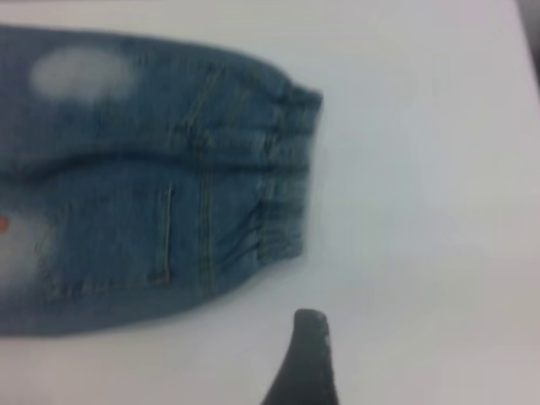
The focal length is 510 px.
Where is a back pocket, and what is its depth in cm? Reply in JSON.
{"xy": [111, 238], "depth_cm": 49.6}
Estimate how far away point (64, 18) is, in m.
0.714
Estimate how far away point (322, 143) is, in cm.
53.7
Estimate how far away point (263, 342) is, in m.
0.430
